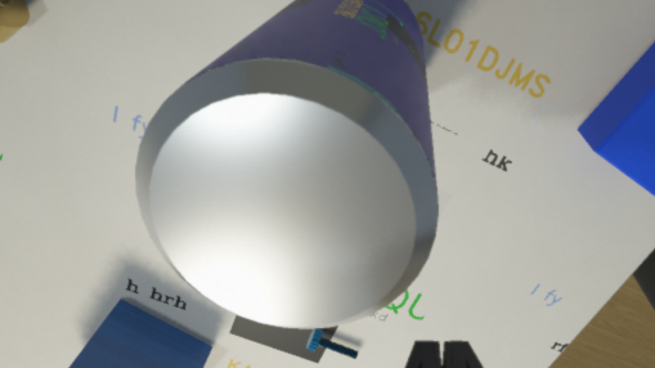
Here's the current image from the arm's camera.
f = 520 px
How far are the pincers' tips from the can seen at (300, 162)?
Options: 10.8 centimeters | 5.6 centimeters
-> 5.6 centimeters
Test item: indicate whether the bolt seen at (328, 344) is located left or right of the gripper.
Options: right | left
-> left
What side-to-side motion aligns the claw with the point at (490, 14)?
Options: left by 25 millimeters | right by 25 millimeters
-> right by 25 millimeters
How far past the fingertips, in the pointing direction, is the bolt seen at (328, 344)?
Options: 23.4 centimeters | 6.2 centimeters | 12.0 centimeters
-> 12.0 centimeters
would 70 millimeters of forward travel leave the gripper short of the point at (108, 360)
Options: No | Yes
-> Yes
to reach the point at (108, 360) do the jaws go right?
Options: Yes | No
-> No
